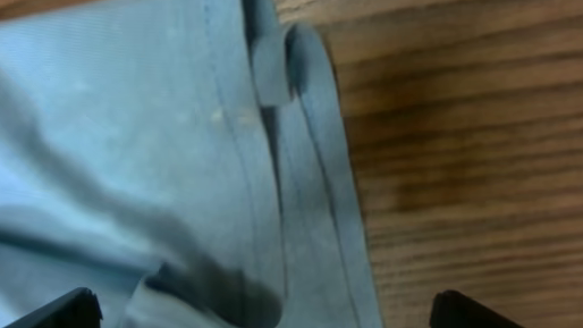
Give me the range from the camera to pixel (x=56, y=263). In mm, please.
130 millimeters.

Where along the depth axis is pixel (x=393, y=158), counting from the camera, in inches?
4.7 inches.

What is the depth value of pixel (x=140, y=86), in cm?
10.2 centimeters.

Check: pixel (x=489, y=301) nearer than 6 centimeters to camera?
No.

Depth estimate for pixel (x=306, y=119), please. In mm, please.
115 millimeters.

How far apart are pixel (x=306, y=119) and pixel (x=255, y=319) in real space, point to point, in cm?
7.4 centimeters.

